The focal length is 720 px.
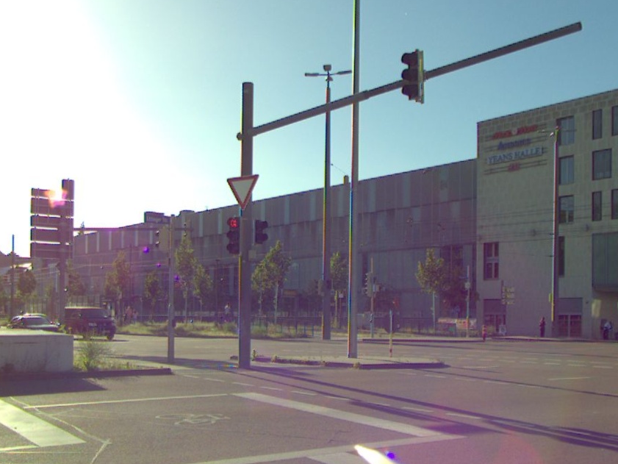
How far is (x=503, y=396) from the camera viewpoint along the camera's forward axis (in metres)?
11.9

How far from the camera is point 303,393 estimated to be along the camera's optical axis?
1089 centimetres

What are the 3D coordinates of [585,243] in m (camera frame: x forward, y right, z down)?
(69.02, 24.38, 1.18)

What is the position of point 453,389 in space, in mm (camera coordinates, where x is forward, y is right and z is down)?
(12513, 2412, 2567)

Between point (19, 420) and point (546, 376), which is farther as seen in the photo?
point (546, 376)

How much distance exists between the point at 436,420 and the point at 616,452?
2027 millimetres

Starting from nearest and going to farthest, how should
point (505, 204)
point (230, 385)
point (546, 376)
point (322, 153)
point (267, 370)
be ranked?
1. point (230, 385)
2. point (267, 370)
3. point (546, 376)
4. point (322, 153)
5. point (505, 204)

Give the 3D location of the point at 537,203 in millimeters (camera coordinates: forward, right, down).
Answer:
(72640, 21236, -2402)

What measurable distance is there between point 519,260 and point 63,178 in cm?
5175

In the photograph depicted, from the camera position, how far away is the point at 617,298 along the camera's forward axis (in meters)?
72.4

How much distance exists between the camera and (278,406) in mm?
9549

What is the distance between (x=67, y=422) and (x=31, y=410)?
1021mm

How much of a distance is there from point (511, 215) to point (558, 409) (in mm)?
65882

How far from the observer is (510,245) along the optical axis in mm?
74178

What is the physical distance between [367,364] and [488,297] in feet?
201

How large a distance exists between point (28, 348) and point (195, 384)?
347 centimetres

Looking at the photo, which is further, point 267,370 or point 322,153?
point 322,153

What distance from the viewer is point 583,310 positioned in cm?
6843

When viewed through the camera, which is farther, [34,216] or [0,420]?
[34,216]

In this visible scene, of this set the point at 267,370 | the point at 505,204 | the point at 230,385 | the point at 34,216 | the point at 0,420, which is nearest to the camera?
the point at 0,420

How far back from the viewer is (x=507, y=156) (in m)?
75.3

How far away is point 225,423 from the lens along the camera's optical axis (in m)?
8.25

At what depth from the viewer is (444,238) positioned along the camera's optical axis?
7998cm
